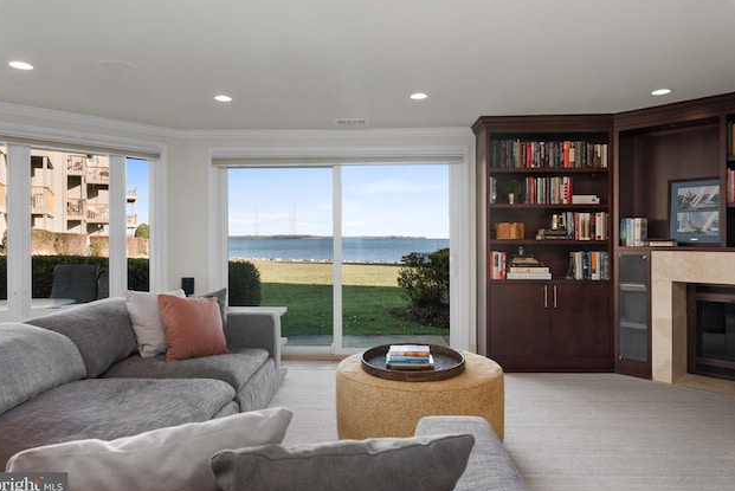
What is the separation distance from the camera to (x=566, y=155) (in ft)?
14.1

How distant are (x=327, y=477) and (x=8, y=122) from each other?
14.6ft

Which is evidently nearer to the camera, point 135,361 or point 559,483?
point 559,483

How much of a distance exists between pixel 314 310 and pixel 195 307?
2.00m

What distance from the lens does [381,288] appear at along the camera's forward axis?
16.8 ft

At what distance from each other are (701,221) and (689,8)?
2.35 m

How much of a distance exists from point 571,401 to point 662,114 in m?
2.56

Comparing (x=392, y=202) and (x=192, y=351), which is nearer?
(x=192, y=351)

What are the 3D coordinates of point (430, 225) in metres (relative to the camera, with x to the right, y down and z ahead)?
(0.68, -0.22, 4.93)

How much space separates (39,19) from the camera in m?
2.34

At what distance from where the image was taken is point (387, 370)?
2.58 m

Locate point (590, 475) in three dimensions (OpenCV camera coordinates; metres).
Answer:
(1.17, 1.21, 2.40)

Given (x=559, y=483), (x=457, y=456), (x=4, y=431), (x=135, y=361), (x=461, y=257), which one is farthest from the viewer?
(x=461, y=257)

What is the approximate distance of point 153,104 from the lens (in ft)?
12.5

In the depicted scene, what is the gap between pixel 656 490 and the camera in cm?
225

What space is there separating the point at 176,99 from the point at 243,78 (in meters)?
0.83

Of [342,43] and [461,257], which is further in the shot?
[461,257]

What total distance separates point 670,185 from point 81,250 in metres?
5.56

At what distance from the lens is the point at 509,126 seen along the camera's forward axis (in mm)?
4242

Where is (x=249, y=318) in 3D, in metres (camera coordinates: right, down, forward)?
(-0.91, 0.57, 3.50)

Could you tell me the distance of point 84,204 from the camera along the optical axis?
4394mm

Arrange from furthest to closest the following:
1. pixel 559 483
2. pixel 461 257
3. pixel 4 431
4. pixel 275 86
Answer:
pixel 461 257 > pixel 275 86 > pixel 559 483 > pixel 4 431

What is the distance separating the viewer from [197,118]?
4.26m
